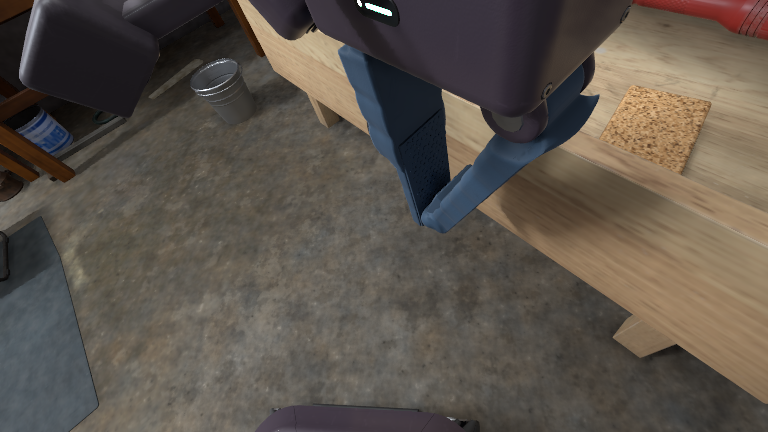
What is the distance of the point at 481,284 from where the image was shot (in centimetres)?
98.8

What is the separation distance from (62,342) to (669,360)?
73.76 inches

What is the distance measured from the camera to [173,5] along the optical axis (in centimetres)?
8.4

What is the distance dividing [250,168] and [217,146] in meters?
0.283

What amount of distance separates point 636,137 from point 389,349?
2.710ft

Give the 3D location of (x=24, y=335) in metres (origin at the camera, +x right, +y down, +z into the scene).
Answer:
(-1.328, 0.442, 1.212)

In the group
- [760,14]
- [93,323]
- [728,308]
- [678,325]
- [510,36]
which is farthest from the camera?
[93,323]

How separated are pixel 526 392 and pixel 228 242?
43.61 inches

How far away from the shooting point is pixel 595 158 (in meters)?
0.180

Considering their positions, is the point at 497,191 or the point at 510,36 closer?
the point at 510,36

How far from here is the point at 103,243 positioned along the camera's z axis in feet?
4.579

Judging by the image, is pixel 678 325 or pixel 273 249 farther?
pixel 273 249

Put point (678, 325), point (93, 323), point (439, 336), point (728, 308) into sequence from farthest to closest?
point (93, 323)
point (439, 336)
point (678, 325)
point (728, 308)

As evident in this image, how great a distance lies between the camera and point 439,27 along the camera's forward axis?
79 millimetres

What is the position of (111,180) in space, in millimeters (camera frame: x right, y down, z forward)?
(-1346, -175, 1621)

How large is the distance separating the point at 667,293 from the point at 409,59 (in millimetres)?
218

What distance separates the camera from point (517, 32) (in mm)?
66

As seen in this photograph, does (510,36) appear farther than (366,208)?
No

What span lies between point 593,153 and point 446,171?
0.084m

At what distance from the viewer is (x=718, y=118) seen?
301 mm

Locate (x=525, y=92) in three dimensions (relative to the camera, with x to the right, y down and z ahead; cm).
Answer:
(3.3, -2.9, 7.7)

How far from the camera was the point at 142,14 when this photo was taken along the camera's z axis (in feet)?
0.269

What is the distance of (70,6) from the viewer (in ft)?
0.232
